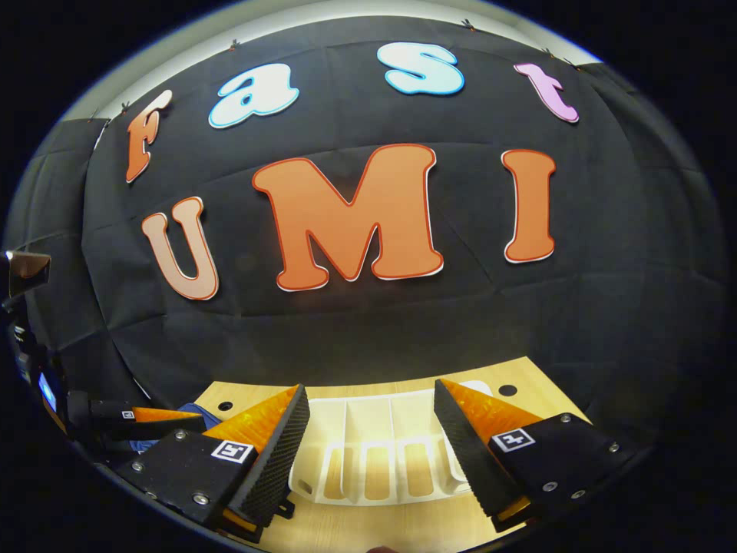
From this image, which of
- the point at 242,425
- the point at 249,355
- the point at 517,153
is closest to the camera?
the point at 242,425

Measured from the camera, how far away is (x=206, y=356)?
64.2 cm

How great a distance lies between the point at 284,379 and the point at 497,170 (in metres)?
0.836

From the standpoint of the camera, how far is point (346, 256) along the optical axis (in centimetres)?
48.3

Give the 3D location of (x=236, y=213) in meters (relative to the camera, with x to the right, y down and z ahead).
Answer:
(-0.278, -0.153, 0.456)

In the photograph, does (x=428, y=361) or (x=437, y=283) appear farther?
(x=428, y=361)

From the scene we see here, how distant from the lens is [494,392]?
55.9 cm

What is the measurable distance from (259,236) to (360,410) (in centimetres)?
44.6

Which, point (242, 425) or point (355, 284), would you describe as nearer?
point (242, 425)

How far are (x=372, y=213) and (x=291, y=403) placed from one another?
0.393 meters

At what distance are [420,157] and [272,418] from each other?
0.475 m

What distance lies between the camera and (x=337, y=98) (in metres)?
0.362

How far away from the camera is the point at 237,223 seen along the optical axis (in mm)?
465

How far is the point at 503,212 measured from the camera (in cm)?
44.5

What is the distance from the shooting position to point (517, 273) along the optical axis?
500 millimetres

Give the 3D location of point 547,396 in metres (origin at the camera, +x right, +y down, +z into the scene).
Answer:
(0.505, 0.371, 0.469)

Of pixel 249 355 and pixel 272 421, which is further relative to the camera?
pixel 249 355

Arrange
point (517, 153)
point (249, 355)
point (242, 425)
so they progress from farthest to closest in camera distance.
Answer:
1. point (249, 355)
2. point (517, 153)
3. point (242, 425)

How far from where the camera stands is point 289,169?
0.413 meters

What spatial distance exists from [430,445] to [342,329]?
38.1 centimetres

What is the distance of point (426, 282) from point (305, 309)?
0.923 feet

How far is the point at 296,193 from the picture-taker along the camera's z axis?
0.431 m

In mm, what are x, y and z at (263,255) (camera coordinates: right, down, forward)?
(-224, -53, 495)
